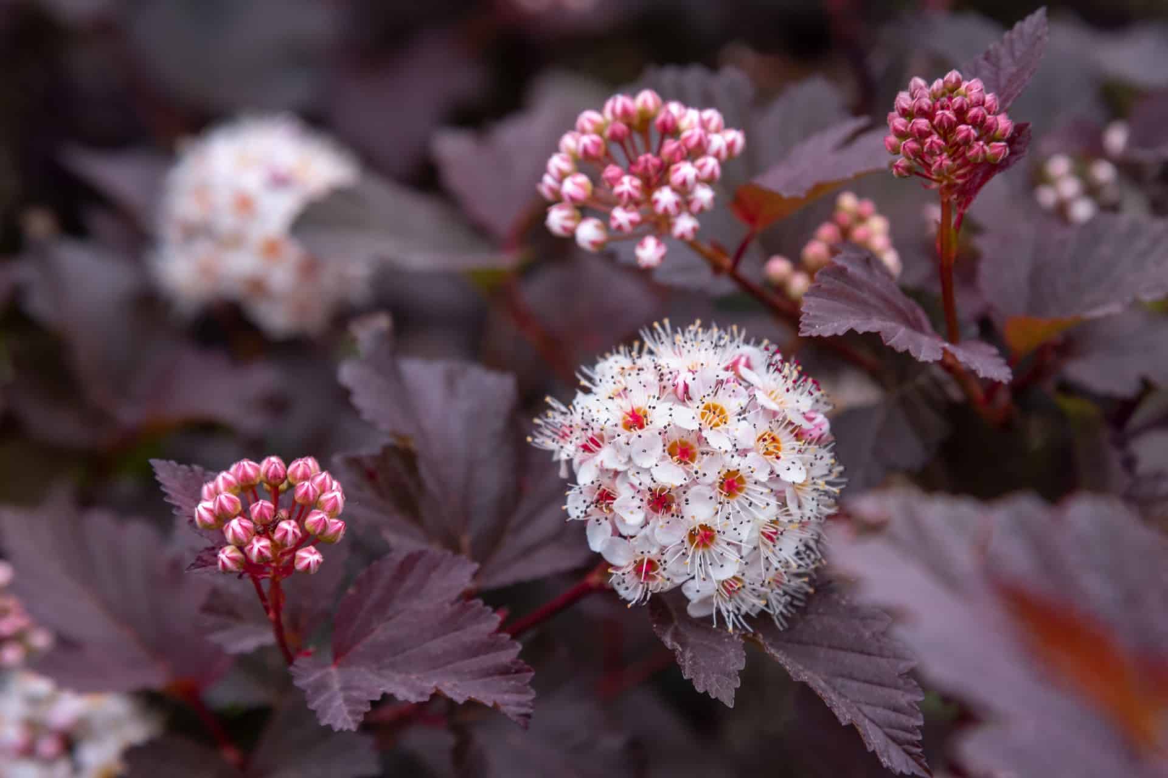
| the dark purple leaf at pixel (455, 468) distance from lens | 0.258m |
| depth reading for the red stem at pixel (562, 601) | 0.244m |
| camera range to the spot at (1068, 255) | 0.255m |
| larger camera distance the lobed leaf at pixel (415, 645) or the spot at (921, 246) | The spot at (921, 246) |
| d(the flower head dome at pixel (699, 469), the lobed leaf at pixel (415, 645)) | 0.048m |
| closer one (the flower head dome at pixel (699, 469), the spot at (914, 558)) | The spot at (914, 558) |
